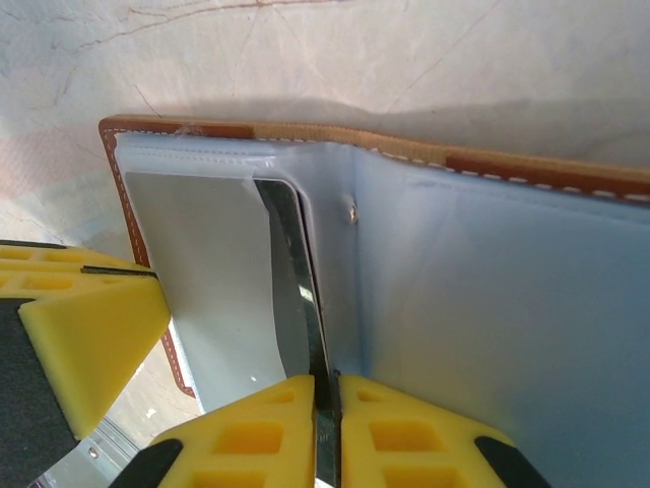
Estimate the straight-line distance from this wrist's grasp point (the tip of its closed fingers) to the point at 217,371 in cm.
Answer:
3.9

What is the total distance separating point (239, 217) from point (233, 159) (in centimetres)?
1.2

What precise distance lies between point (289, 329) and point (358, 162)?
4.0cm

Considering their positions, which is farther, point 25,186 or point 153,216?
point 25,186

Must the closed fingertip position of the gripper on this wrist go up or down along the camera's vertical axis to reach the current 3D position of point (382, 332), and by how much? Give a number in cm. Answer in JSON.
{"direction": "up", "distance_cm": 1.8}

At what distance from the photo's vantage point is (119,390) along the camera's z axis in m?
0.102

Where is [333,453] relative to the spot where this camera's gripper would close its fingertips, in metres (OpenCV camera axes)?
(0.002, 0.016, 0.005)

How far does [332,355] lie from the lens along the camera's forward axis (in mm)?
86

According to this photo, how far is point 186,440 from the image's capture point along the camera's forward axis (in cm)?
6.2

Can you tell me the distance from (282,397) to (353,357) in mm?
18

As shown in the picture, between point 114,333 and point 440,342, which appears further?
point 114,333

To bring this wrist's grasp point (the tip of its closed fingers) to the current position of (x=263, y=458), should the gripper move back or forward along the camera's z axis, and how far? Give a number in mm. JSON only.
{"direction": "back", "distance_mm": 35}

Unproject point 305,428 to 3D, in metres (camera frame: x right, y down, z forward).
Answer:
(-0.002, 0.030, 0.066)

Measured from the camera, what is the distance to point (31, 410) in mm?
87

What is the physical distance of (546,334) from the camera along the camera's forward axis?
0.197 feet

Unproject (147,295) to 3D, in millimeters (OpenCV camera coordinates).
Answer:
(-47, 14, 109)

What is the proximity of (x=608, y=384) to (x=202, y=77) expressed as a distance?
3.64 inches

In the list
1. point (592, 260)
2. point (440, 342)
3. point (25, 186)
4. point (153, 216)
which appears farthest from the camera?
point (25, 186)

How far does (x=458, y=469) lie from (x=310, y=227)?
4.4cm

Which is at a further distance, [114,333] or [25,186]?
[25,186]

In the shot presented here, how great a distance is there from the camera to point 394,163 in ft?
0.204

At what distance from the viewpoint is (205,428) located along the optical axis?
0.066m

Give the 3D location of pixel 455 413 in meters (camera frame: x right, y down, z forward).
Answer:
(0.024, 0.030, 0.070)

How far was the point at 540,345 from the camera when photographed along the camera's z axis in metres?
0.061

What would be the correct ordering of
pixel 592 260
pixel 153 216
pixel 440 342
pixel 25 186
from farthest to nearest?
pixel 25 186
pixel 153 216
pixel 440 342
pixel 592 260

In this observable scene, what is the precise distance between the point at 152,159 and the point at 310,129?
1.54 inches

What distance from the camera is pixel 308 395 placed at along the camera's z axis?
0.078m
